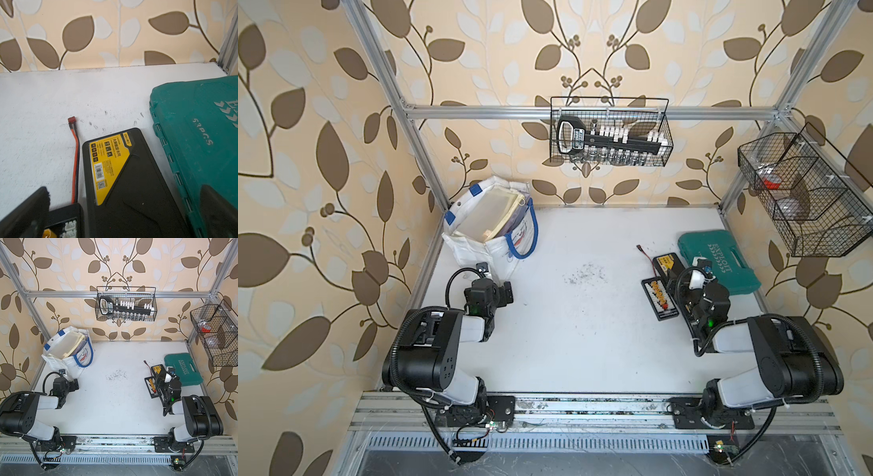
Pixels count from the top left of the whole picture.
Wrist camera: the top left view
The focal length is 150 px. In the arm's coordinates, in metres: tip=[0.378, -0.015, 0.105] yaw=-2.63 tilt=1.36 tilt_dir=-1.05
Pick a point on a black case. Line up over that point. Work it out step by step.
Black case: at (138, 210)
Going straight down, the gripper lands at: (126, 231)
Error right in the picture ≈ 0.011 m
Error up in the picture ≈ 0.016 m
Picture right, in the arm's axes = (cos(yaw), sin(yaw)) = (cos(-2.63), sin(-2.63)) = (-0.872, -0.490)
Picture up, in the arm's axes = (-sin(yaw), cos(yaw)) = (0.490, -0.872)
Move = error right · picture right + error up · picture up = 0.011 · (-0.872, -0.490) + 0.016 · (0.490, -0.872) = (-0.002, -0.019) m
New position = tip + move = (0.378, -0.015) + (-0.002, -0.019) = (0.376, -0.034) m
Length of the move = √((-0.002)² + (-0.019)²) = 0.019 m
Already lined up (within 0.02 m)? 0.019 < 0.02, so yes
